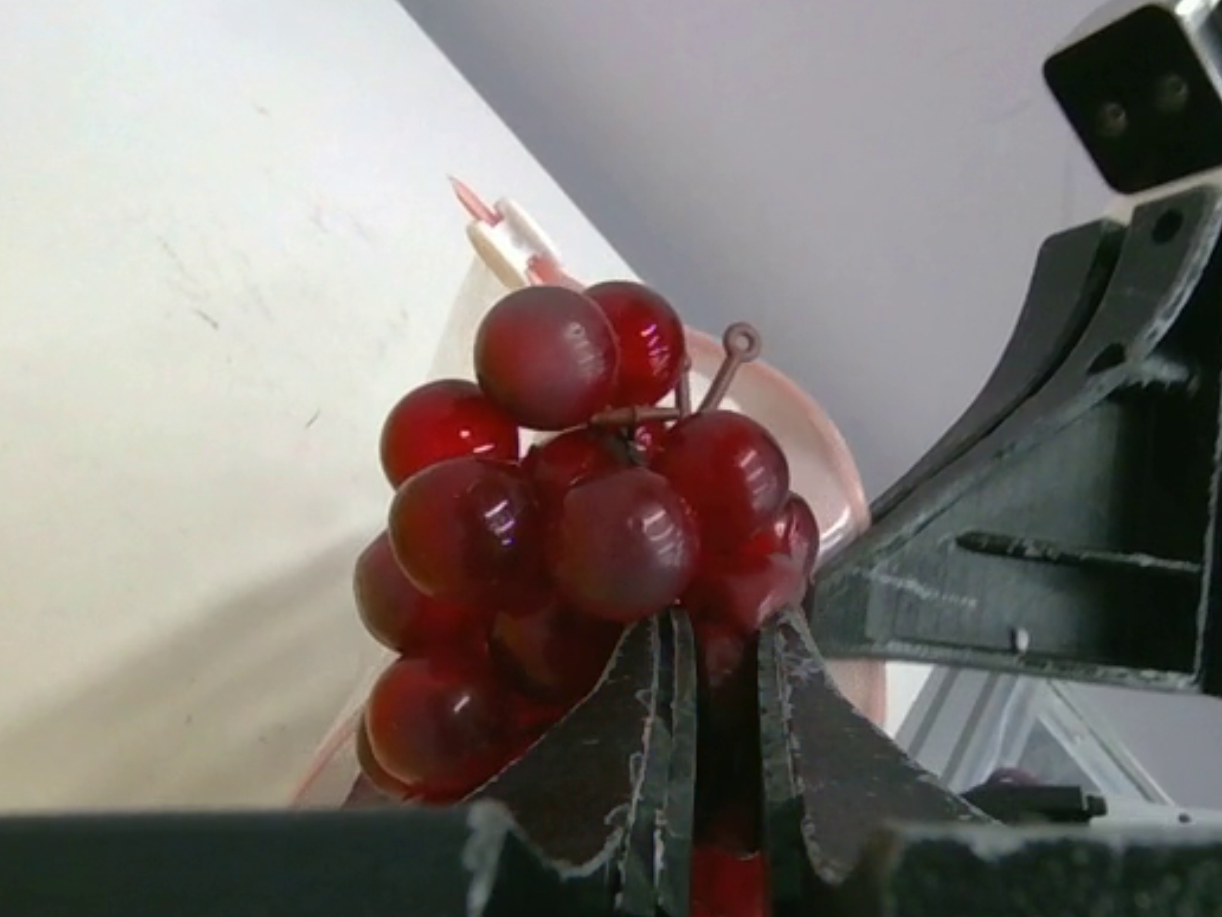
Report the depth value at the red fruit at <545, 351>. (Unit: inches)
~5.7 in.

teleop here, will the red fruit at <545, 351> fit between the pads at 2 in open?
Yes.

